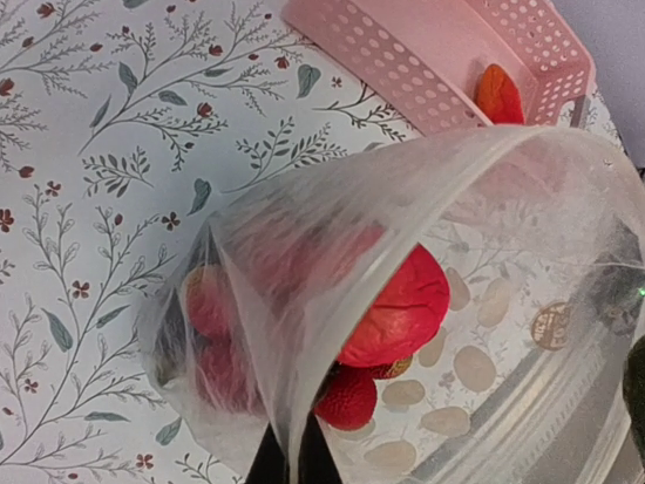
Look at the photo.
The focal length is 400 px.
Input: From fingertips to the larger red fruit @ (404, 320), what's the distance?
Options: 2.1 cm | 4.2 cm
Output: 4.2 cm
